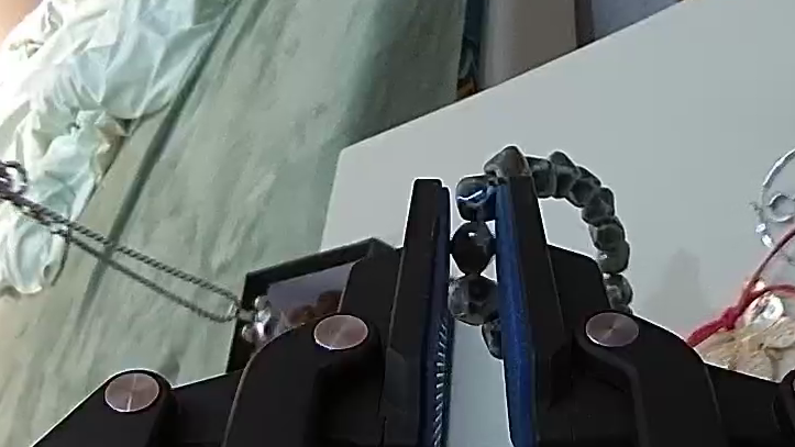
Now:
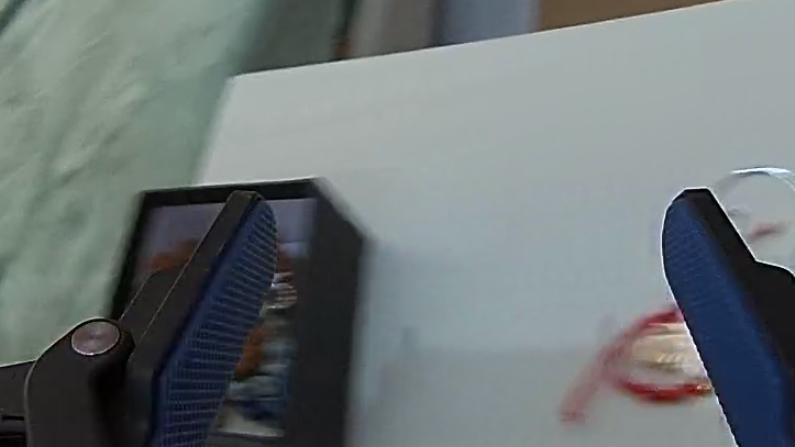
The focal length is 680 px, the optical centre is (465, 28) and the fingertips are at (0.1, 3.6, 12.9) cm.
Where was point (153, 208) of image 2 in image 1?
[263, 287]
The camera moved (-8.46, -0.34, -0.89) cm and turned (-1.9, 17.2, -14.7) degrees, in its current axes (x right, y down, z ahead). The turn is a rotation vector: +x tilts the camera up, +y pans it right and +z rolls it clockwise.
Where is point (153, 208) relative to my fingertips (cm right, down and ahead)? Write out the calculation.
Same point in image 1: (263, 287)
Lens distortion: significant, but it mostly cancels in the depth
With the camera's turn undone = (263, 287) rotated by (1.9, -17.2, 14.7) degrees = (-54, 205)
Shift in x = -54 − 153 = -207 px
Pixels from centre = -54 − 465 = -519 px
Depth = (focal length × move right − pixels from centre × move ahead) ÷ shift = (680 × (-8.46) − (-519) × (-0.89)) ÷ (-207) = (-5752.8 − 461.91) ÷ (-207) = -6214.71 ÷ (-207) = 30.0 cm
Right of the camera ≈ -15.3 cm
Down from the camera ≈ 8.8 cm
From the fingertips = (right, down, depth) − fingertips = (-15.3, 8.8, 30.0) − (0.1, 3.6, 12.9) = (-15.4, 5.2, 17.1) cm
Is that point where the fingertips would close? no
